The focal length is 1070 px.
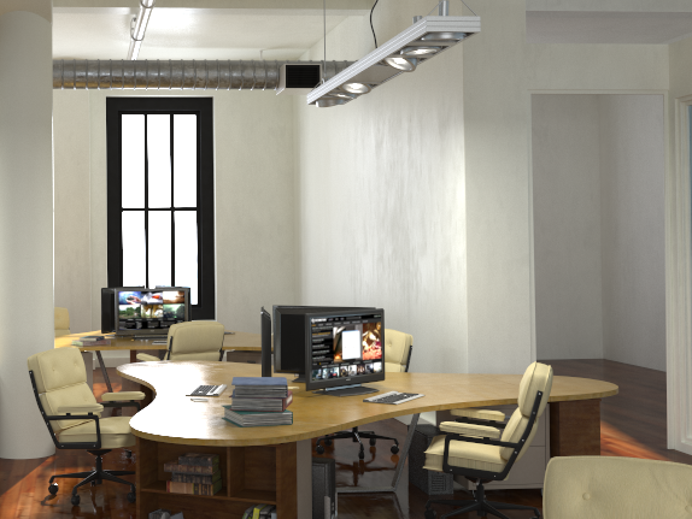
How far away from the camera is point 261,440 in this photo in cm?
560

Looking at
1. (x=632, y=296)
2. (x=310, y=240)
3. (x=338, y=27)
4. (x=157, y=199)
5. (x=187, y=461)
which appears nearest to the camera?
(x=187, y=461)

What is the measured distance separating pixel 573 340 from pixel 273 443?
11894 mm

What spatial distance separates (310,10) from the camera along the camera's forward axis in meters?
11.6

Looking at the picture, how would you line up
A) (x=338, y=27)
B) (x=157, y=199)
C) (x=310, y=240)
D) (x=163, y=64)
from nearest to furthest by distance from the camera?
(x=163, y=64)
(x=338, y=27)
(x=310, y=240)
(x=157, y=199)

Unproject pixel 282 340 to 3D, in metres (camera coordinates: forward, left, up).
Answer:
(8.02, 0.48, -0.60)

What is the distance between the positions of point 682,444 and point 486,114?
318 centimetres

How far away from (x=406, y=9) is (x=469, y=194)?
7.81ft

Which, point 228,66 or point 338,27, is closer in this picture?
point 228,66

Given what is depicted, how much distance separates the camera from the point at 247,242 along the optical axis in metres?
15.7

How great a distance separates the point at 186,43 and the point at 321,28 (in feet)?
6.25

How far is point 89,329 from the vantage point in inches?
586

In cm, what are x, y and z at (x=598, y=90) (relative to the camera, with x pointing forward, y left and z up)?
(944, -208, 142)

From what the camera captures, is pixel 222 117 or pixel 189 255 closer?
pixel 222 117

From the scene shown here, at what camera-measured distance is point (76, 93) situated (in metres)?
14.8

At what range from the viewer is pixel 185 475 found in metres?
5.86

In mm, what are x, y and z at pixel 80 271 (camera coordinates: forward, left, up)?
(14835, 3761, -179)

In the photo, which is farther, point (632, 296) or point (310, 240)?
point (632, 296)

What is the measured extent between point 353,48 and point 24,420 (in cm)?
608

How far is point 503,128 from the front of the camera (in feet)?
30.3

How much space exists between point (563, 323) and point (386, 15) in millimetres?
7227

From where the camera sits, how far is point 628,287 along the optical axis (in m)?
16.3

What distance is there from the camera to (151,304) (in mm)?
11423
